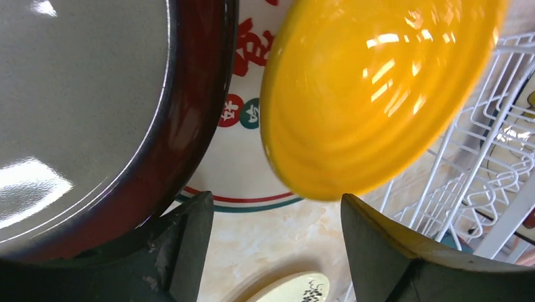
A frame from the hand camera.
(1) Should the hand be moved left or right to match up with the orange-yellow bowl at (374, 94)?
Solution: Right
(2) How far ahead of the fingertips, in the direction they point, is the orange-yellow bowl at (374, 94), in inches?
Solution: 2.0 in
